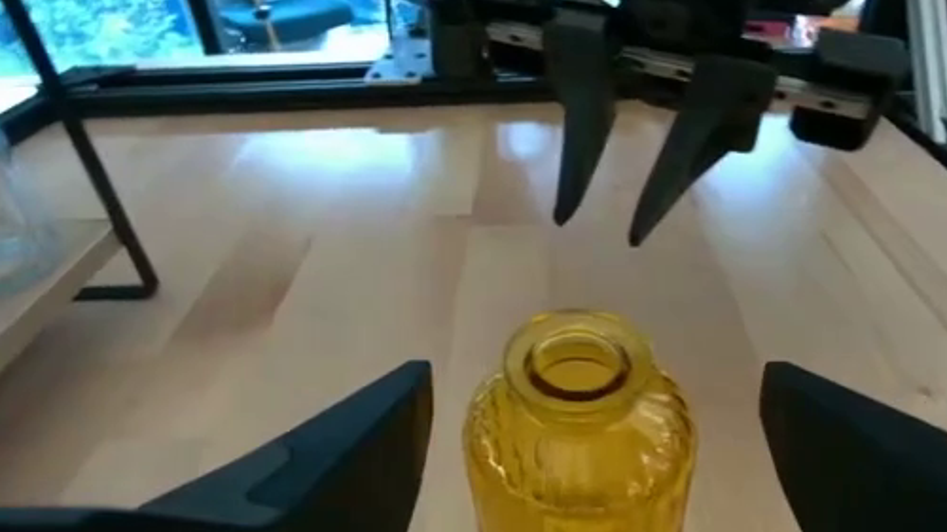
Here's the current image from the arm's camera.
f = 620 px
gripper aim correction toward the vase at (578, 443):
0.002 meters to the left, 0.017 meters down.
